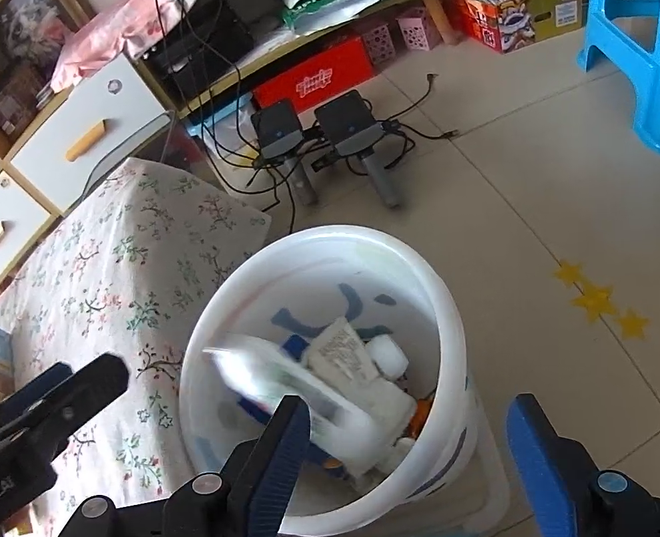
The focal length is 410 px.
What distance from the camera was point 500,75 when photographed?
77.5 centimetres

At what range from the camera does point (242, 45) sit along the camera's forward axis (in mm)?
768

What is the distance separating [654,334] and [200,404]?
1.684ft

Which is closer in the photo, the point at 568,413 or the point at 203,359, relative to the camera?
the point at 203,359

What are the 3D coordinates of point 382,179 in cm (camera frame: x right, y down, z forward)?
(8.3, -14.5, 65.8)

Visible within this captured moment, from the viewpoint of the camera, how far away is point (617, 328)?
0.425m

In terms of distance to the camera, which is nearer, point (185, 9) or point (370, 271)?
point (370, 271)

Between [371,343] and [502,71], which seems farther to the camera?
[502,71]

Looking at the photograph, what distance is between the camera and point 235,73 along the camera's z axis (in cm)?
78.2

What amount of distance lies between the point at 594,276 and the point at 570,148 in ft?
0.855

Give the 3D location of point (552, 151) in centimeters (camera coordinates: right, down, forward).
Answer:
(37.2, -20.8, 61.2)

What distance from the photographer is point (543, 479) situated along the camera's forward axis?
71 mm

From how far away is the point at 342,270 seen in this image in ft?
0.981

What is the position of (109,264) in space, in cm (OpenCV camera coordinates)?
(-21.5, -0.8, 35.7)

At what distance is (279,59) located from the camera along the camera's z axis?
862 millimetres

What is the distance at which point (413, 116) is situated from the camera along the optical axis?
2.611 feet

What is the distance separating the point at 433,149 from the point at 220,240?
43.1 cm

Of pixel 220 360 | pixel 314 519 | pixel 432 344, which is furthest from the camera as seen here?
pixel 432 344

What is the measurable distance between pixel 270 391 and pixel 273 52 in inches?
29.28

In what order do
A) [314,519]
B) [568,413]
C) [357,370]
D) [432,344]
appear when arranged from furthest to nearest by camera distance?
1. [568,413]
2. [432,344]
3. [357,370]
4. [314,519]

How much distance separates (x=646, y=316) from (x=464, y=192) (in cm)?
34.5

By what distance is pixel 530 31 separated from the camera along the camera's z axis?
2.543ft

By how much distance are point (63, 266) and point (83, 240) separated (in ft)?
0.131
